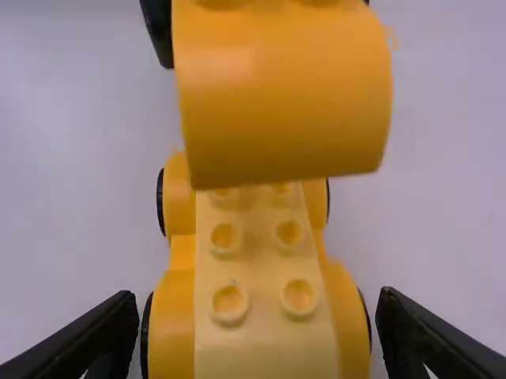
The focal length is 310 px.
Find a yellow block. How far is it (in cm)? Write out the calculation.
Location: (285, 79)
Endpoints: (180, 95), (391, 81)
Size in the image = √((391 - 180)² + (95 - 81)²) = 211 px
True size ≈ 3.2 cm
Depth = focal length × true size / size in the image = 310 × 3.2 / 211 = 4.7 cm
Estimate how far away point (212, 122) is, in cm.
4.6
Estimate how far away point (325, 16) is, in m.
0.05
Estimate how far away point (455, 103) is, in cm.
18.9
